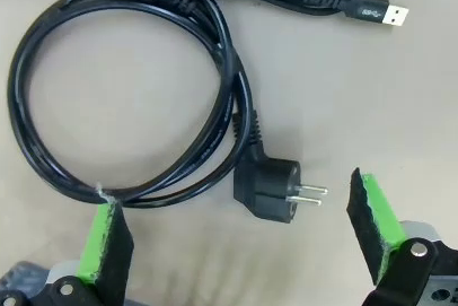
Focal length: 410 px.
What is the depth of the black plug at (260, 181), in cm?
23.8
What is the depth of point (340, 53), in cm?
23.3
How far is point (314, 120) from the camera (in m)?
0.243
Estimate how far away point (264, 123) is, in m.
0.245
